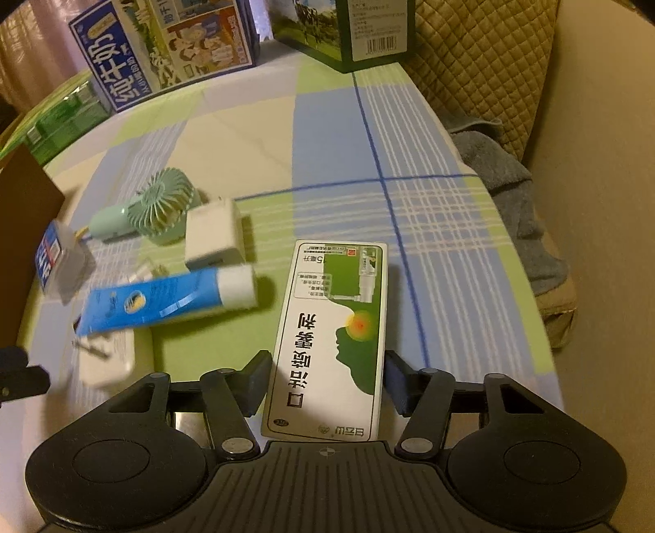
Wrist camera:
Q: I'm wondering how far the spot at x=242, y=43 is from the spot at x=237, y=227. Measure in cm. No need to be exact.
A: about 36 cm
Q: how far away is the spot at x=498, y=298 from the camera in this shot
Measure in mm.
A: about 189 mm
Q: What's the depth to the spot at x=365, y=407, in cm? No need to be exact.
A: about 12 cm
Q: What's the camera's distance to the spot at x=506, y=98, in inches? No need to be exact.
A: about 20 in
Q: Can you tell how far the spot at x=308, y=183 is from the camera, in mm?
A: about 254 mm
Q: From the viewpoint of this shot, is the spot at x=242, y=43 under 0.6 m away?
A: yes
